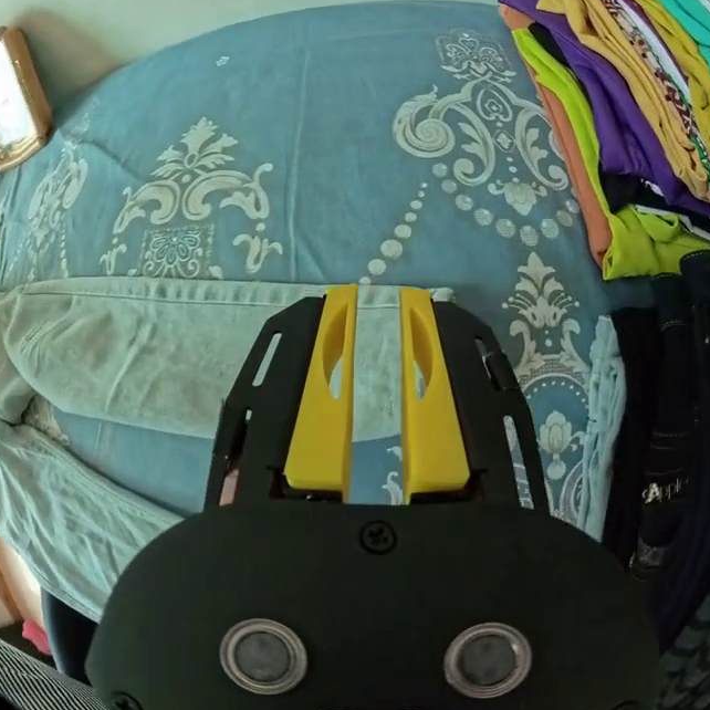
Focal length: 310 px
Is the spot at pixel (107, 406) or the spot at pixel (515, 274) the nearer one?
1. the spot at pixel (515, 274)
2. the spot at pixel (107, 406)
1
How far do you reckon the spot at pixel (515, 274) is from the spot at pixel (230, 62)?
1. 0.152 meters
2. 0.513 meters
3. 0.279 meters
4. 0.082 meters
2
How much distance separates the camera from the spot at pixel (524, 237)?
1. 1.090 meters
2. 0.519 meters
3. 2.290 meters
4. 0.247 meters
4
What's the distance to the spot at pixel (405, 228) from the camera position?
1. 0.266 meters
2. 0.796 meters
3. 0.460 meters
1
